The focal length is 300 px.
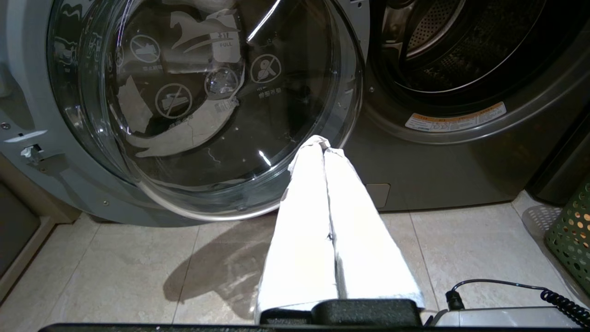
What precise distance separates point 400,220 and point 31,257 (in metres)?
1.10

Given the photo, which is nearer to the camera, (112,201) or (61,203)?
(112,201)

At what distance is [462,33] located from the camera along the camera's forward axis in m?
1.02

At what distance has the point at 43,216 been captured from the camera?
35.97 inches

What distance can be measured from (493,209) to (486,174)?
17.2 cm

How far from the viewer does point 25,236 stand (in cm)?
86.3

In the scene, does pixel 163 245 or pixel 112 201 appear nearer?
pixel 112 201

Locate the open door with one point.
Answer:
(203, 101)

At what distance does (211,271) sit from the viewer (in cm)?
82.4

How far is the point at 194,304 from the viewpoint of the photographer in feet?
2.50

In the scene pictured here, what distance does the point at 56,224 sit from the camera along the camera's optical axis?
959 mm

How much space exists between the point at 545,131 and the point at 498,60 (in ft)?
0.69

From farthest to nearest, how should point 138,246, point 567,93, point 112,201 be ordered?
point 138,246
point 567,93
point 112,201

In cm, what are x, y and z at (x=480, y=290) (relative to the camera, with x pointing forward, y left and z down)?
(74.7, -47.0, 31.1)

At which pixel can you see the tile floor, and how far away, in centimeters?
[115, 267], 84.4 centimeters

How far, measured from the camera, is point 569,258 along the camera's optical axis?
744 mm

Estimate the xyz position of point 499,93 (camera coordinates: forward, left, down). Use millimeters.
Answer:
(690, -478, -172)

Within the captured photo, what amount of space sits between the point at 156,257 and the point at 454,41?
3.933 feet

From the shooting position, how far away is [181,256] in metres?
0.86
